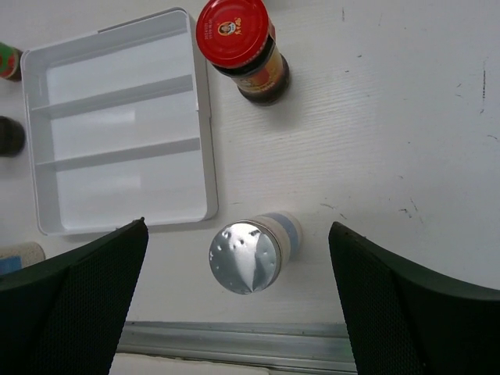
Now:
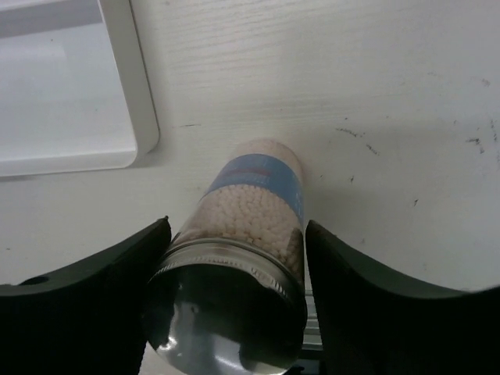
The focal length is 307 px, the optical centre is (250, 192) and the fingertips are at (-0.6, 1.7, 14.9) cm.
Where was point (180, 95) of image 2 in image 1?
[232, 186]
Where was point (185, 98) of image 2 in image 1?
[235, 187]
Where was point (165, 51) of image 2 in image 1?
[226, 163]
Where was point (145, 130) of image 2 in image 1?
[211, 203]
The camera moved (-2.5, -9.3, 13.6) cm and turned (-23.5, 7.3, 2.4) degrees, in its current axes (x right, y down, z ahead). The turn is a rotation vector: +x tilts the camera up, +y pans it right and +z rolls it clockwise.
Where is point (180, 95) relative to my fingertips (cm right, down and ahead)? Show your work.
Same point in image 1: (232, 186)
Lens distortion: small
With the camera's turn undone = (232, 186) rotated by (23.5, -7.3, -2.4) degrees = (185, 52)
Parallax in y = 52 − 95 = -43 px
Pixels from centre = 52 − 192 = -140 px
Depth = (focal length × move down − pixels from centre × move ahead) ÷ parallax = (307 × (-9.3) − (-140) × 13.6) ÷ (-43) = (-2855.1 − (-1904)) ÷ (-43) = -951.1 ÷ (-43) = 22.1 cm
Right of the camera = (x − centre x) × depth ÷ focal length = (180 − 250) × 22.1 ÷ 307 = -5.0 cm
Down from the camera = (y − centre y) × depth ÷ focal length = (95 − 192) × 22.1 ÷ 307 = -7.0 cm
Offset = (right, down, depth) − fingertips = (-5.0, -7.0, 22.1) − (-0.6, 1.7, 14.9) = (-4.4, -8.7, 7.2) cm
Is that point where the fingertips would close? no
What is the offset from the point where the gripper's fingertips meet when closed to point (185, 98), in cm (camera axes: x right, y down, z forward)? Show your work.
Same point in image 1: (235, 187)
Lens distortion: small
With the camera's turn undone = (235, 187) rotated by (23.5, -7.3, -2.4) degrees = (188, 53)
Parallax in y = 53 − 98 = -45 px
Pixels from centre = 53 − 192 = -139 px
Depth = (focal length × move down − pixels from centre × move ahead) ÷ parallax = (307 × (-9.3) − (-139) × 13.6) ÷ (-45) = (-2855.1 − (-1890.4)) ÷ (-45) = -964.7 ÷ (-45) = 21.4 cm
Right of the camera = (x − centre x) × depth ÷ focal length = (185 − 250) × 21.4 ÷ 307 = -4.5 cm
Down from the camera = (y − centre y) × depth ÷ focal length = (98 − 192) × 21.4 ÷ 307 = -6.6 cm
Offset = (right, down, depth) − fingertips = (-4.5, -6.6, 21.4) − (-0.6, 1.7, 14.9) = (-3.9, -8.3, 6.5) cm
Is that point where the fingertips would close? no
